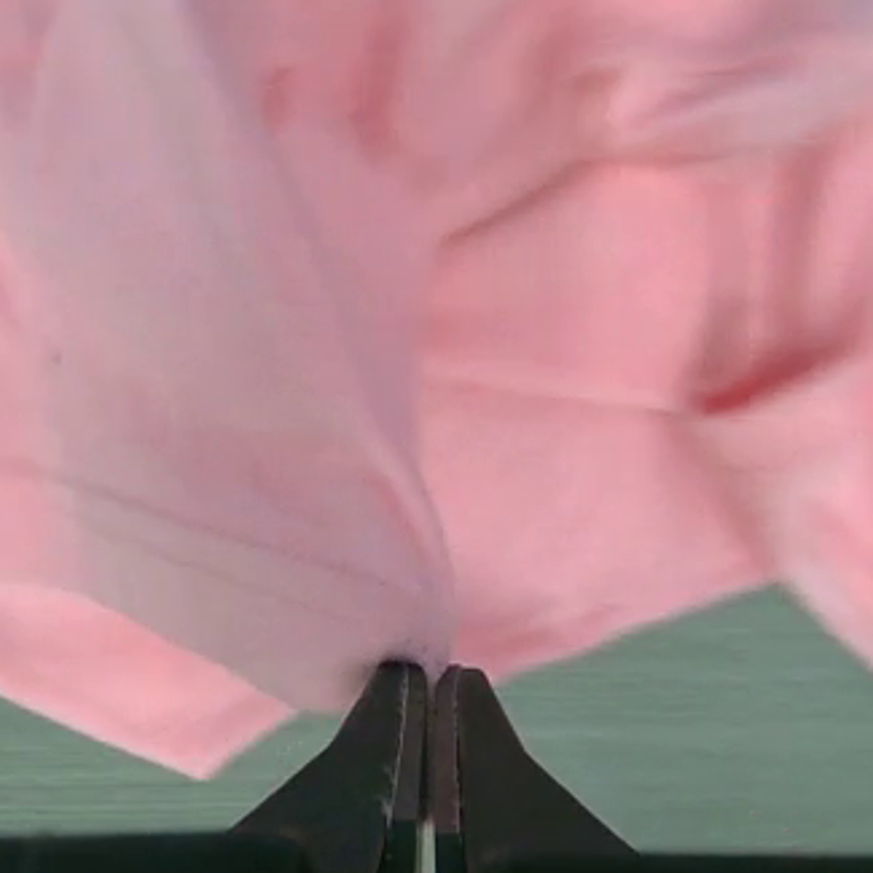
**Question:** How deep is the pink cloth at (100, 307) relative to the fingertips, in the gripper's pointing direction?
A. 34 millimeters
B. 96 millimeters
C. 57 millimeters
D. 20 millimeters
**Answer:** B.

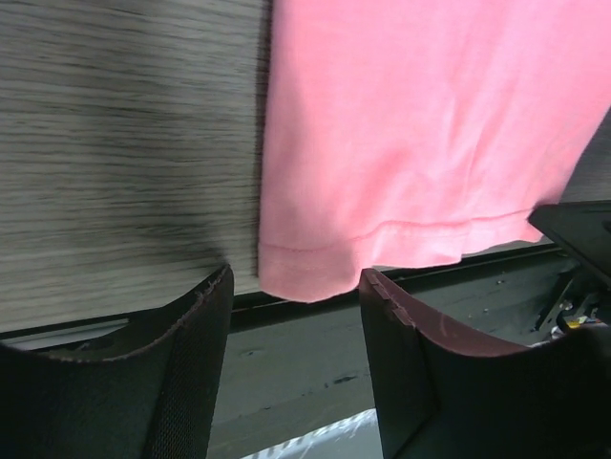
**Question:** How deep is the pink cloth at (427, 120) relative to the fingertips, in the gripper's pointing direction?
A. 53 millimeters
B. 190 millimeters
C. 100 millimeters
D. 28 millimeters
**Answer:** A.

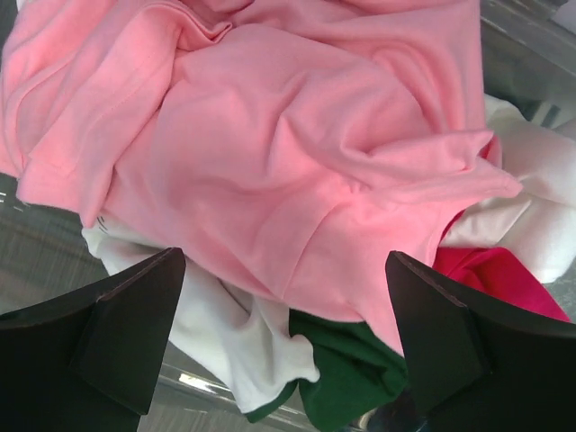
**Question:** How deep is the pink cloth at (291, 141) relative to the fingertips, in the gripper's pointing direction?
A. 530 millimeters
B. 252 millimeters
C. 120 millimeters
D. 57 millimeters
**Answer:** D.

